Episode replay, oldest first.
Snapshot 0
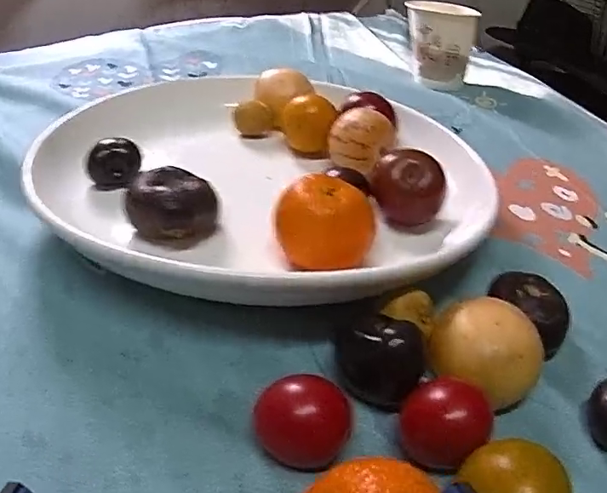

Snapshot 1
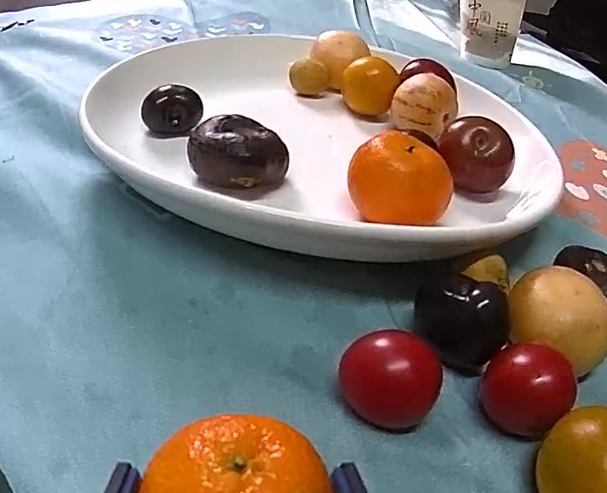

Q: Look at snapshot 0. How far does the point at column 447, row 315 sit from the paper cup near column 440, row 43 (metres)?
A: 0.366 m
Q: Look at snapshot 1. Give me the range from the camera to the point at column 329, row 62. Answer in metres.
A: 0.343 m
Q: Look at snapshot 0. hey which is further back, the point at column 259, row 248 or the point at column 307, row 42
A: The point at column 307, row 42
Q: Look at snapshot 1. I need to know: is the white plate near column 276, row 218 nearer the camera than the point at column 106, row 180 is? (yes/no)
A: Yes
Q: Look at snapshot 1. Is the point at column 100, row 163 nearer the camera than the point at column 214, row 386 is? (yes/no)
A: No
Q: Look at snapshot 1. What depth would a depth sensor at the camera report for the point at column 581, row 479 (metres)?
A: 0.121 m
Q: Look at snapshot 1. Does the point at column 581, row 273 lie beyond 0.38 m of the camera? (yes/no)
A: No
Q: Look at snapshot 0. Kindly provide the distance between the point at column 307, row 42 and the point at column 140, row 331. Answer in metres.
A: 0.489 m
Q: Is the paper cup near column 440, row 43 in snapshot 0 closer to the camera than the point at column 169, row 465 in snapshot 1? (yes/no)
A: No
